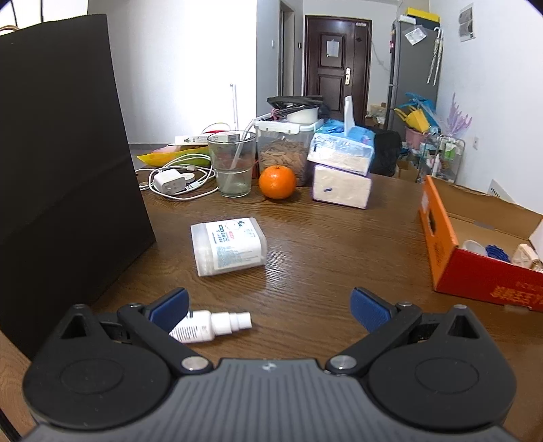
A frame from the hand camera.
By my estimate, the plastic box at (281, 141) is 44.7 cm from the camera.
By my estimate, the orange at (278, 180) is 41.8 cm from the camera.
By my estimate, the matte black paper bag at (74, 220) is 20.8 cm from the camera.
By my estimate, the red cardboard box at (455, 214) is 40.0 cm from the camera.
The plastic box at (281, 141) and the red cardboard box at (455, 214) are 36.6 cm apart.
Side to side, the width of the orange at (278, 180) is about 6.3 cm.
